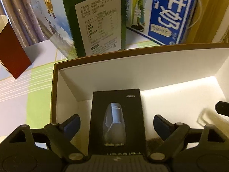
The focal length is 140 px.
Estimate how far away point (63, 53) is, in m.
0.334
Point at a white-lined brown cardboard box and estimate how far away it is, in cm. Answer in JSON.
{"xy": [102, 74], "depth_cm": 20.9}
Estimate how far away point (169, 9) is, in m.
0.262
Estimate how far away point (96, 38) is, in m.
0.250
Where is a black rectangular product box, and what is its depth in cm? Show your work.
Location: (116, 120)
Opposite edges: (90, 122), (143, 121)
Span in pixels = √((143 - 90)² + (122 - 121)²) = 53 px
Real span ≈ 7.7 cm
Depth = focal length × real span / span in pixels = 140 × 7.7 / 53 = 20.3 cm
